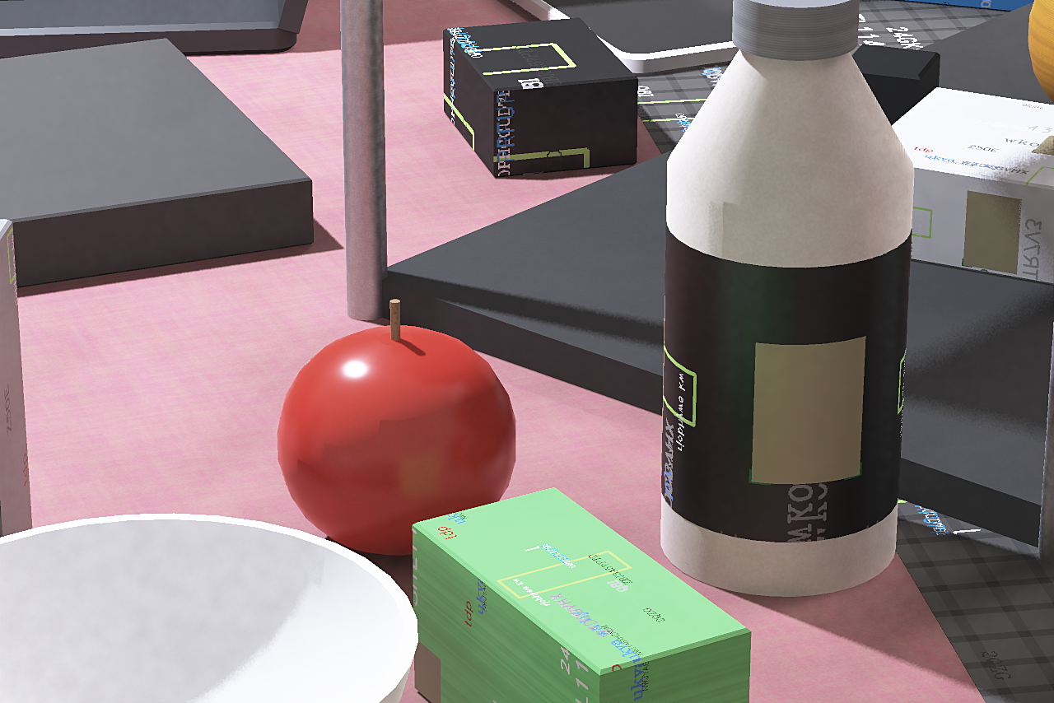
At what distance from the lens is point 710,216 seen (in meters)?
0.789

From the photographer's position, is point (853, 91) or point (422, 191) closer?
point (853, 91)

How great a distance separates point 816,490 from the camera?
0.810 m

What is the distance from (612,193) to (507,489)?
0.630ft

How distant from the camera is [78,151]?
1051 mm

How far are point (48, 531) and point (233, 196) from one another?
273 mm

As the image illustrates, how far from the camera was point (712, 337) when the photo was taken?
0.801 meters

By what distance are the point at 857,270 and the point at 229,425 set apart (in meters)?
0.206

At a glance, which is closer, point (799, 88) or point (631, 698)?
point (631, 698)

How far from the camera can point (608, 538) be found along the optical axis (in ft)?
2.468

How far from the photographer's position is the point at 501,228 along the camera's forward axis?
101.7 centimetres

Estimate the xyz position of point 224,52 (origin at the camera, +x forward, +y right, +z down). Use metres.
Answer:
(1.209, -0.110, -0.109)

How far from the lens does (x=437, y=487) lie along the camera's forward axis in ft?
2.668

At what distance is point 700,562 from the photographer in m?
0.826

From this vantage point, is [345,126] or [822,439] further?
[345,126]

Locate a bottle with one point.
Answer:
(785, 314)

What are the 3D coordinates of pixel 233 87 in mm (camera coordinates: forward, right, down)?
(1177, -104, -93)

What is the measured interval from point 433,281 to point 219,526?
22.3cm
